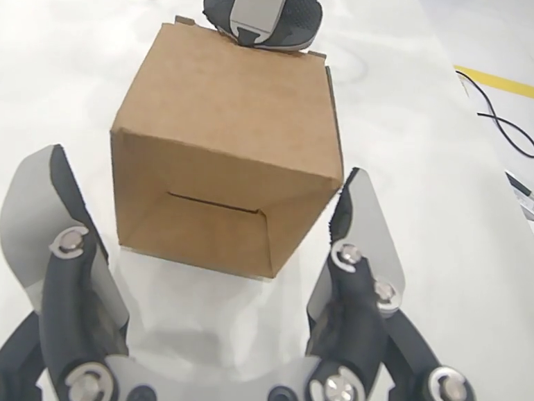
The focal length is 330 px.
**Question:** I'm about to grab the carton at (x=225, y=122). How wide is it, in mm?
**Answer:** 78

